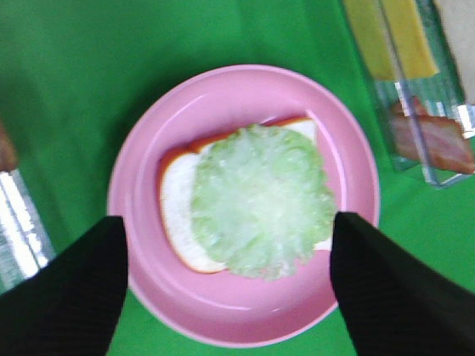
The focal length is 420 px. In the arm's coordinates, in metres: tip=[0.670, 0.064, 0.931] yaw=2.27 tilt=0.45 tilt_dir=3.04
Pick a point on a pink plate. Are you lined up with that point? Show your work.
Pink plate: pixel (223, 308)
Where the gripper would land: (137, 164)
Offset right in the image ≈ 0.065 m
Offset up in the image ≈ -0.112 m
Image right, in the arm's axes = (cos(yaw), sin(yaw)) = (cos(2.27), sin(2.27)) = (-0.644, 0.765)
Image up, in the arm's axes = (-sin(yaw), cos(yaw)) = (-0.765, -0.644)
Move = offset right * image right + offset up * image up = 0.065 * (-0.644, 0.765) + (-0.112) * (-0.765, -0.644) = (0.044, 0.122) m
Goal = tip + move = (0.670, 0.064) + (0.044, 0.122) = (0.714, 0.186) m
Distance to move = sqrt(0.044^2 + 0.122^2) = 0.130 m
Lined up (within 0.02 m)? 0.130 >= 0.02, so no
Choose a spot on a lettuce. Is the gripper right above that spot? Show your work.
Lettuce: pixel (264, 203)
Where the gripper would land: (137, 164)
Offset right in the image ≈ 0.091 m
Offset up in the image ≈ -0.030 m
Image right, in the arm's axes = (cos(yaw), sin(yaw)) = (cos(2.27), sin(2.27)) = (-0.644, 0.765)
Image up, in the arm's axes = (-sin(yaw), cos(yaw)) = (-0.765, -0.644)
Move = offset right * image right + offset up * image up = 0.091 * (-0.644, 0.765) + (-0.030) * (-0.765, -0.644) = (-0.036, 0.089) m
Goal = tip + move = (0.670, 0.064) + (-0.036, 0.089) = (0.634, 0.153) m
Distance to move = sqrt((-0.036)^2 + 0.089^2) = 0.096 m
Lined up (within 0.02 m)? 0.096 >= 0.02, so no
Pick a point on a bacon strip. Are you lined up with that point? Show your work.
Bacon strip: pixel (449, 149)
Where the gripper would land: (137, 164)
Offset right in the image ≈ 0.215 m
Offset up in the image ≈ 0.013 m
Image right, in the arm's axes = (cos(yaw), sin(yaw)) = (cos(2.27), sin(2.27)) = (-0.644, 0.765)
Image up, in the arm's axes = (-sin(yaw), cos(yaw)) = (-0.765, -0.644)
Move = offset right * image right + offset up * image up = 0.215 * (-0.644, 0.765) + 0.013 * (-0.765, -0.644) = (-0.148, 0.156) m
Goal = tip + move = (0.670, 0.064) + (-0.148, 0.156) = (0.522, 0.220) m
Distance to move = sqrt((-0.148)^2 + 0.156^2) = 0.215 m
Lined up (within 0.02 m)? 0.215 >= 0.02, so no
